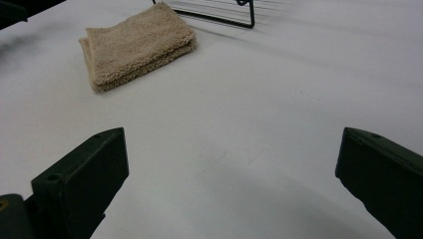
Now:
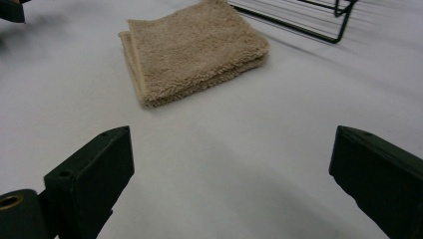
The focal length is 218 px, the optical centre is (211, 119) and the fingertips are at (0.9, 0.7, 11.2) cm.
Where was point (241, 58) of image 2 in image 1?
[171, 44]
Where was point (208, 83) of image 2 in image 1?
[147, 67]
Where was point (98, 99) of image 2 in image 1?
[60, 92]
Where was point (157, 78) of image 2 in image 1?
[105, 67]
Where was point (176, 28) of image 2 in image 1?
[125, 30]
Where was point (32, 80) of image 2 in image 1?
[6, 86]
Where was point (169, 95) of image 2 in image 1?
[114, 79]
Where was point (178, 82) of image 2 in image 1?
[120, 67]
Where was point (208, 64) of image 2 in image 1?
[145, 52]
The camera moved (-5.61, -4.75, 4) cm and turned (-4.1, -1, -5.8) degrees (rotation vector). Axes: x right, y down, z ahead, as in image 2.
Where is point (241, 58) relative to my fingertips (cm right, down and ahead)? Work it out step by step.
Match in image 1: (171, 44)
Lens distortion: small
Corrected for the turn = (171, 44) rotated by (4.1, 1, 5.8) degrees = (183, 23)
Disparity in x = 183 - 241 = -58 px
Pixels from centre = 183 - 211 = -28 px
Depth = (focal length * move right - pixels from centre * move ahead) / disparity = (218 * (-5.61) - (-28) * 4) / (-58) = (-1222.98 - (-112)) / (-58) = -1110.98 / (-58) = 19.2 cm
Right of the camera = (x - centre x) * depth / focal length = (241 - 211) * 19.2 / 218 = 2.6 cm
Down from the camera = (y - centre y) * depth / focal length = (58 - 119) * 19.2 / 218 = -5.4 cm
From the fingertips = (right, down, depth) - fingertips = (2.6, -5.4, 19.2) - (0.9, 0.7, 11.2) = (1.7, -6.1, 8.0) cm
Would closing now pinch that exact spot? no
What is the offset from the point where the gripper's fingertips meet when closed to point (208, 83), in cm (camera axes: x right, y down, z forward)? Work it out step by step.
Match in image 1: (147, 67)
Lens distortion: small
Corrected for the turn = (147, 67) rotated by (4.1, 1, 5.8) degrees = (156, 44)
Disparity in x = 156 - 208 = -52 px
Pixels from centre = 156 - 211 = -55 px
Depth = (focal length * move right - pixels from centre * move ahead) / disparity = (218 * (-5.61) - (-55) * 4) / (-52) = (-1222.98 - (-220)) / (-52) = -1002.98 / (-52) = 19.3 cm
Right of the camera = (x - centre x) * depth / focal length = (208 - 211) * 19.3 / 218 = -0.3 cm
Down from the camera = (y - centre y) * depth / focal length = (83 - 119) * 19.3 / 218 = -3.2 cm
From the fingertips = (right, down, depth) - fingertips = (-0.3, -3.2, 19.3) - (0.9, 0.7, 11.2) = (-1.2, -3.9, 8.1) cm
Would closing now pinch that exact spot? no
